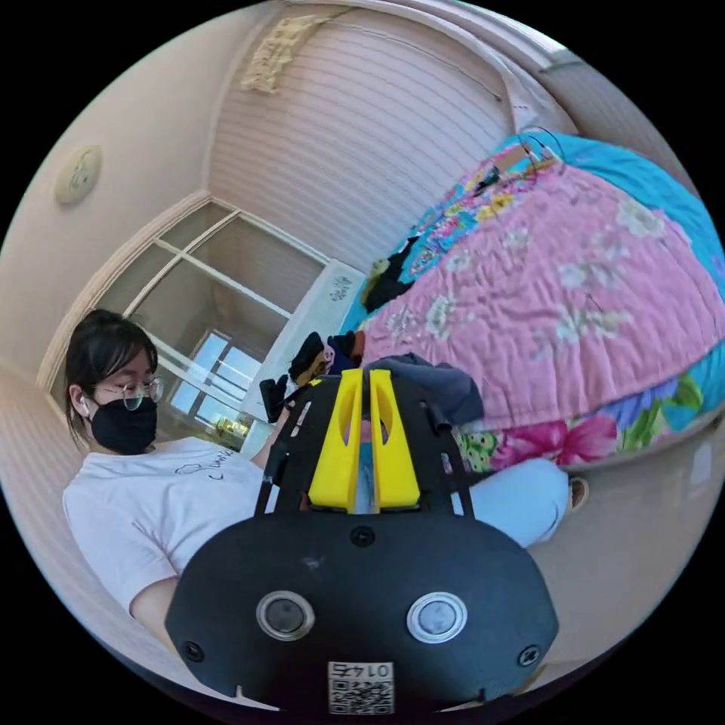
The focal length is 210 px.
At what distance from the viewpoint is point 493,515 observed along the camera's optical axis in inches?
11.05

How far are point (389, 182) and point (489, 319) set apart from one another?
2003 millimetres

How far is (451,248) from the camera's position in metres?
0.939

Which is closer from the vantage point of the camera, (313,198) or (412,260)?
(412,260)

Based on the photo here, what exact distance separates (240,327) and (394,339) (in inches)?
67.84

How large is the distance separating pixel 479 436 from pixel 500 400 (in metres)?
0.096

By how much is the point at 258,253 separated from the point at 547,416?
2912 mm

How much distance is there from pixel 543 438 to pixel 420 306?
30.40 inches

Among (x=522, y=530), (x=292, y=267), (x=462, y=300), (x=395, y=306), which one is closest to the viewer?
(x=522, y=530)

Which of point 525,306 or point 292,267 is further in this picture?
point 292,267

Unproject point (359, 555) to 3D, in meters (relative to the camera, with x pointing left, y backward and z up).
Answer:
(0.000, -0.039, -0.045)

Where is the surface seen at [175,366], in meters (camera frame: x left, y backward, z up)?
(1.609, -1.412, 0.028)

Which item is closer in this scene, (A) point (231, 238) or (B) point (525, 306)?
(B) point (525, 306)

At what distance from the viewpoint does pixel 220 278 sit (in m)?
1.808

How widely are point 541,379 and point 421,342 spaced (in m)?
0.513

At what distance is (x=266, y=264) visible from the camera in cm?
222.1

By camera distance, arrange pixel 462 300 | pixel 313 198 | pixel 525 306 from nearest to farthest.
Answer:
1. pixel 525 306
2. pixel 462 300
3. pixel 313 198

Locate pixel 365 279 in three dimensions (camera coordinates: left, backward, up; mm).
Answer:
(-44, -2540, 1150)

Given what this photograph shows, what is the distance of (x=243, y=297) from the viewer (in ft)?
6.446

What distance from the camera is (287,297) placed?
222.4cm

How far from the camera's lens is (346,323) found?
83.73 inches

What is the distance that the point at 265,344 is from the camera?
80.45 inches

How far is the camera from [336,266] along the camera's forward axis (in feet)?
8.080
